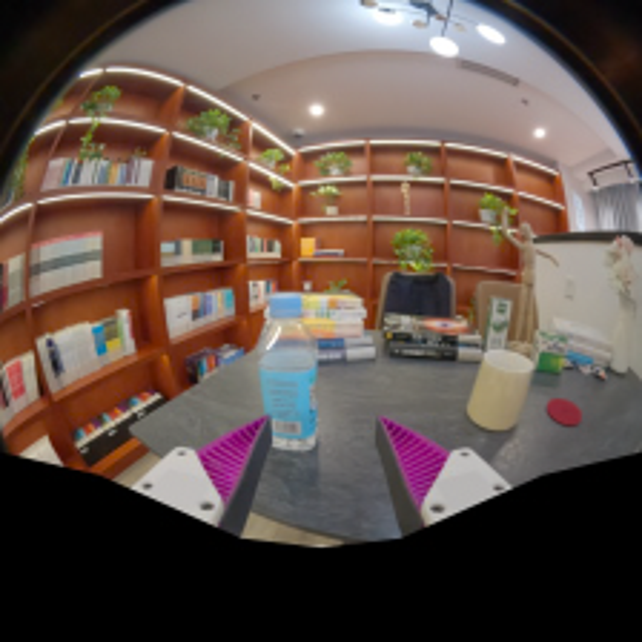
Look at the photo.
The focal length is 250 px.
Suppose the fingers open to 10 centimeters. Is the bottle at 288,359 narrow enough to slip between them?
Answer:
yep
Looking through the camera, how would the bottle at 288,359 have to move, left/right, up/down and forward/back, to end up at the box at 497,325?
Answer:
42.8 centimeters to the right / 2.4 centimeters up / 24.0 centimeters forward
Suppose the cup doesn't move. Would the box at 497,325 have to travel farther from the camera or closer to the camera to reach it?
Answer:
closer
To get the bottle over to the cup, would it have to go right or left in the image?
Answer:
right
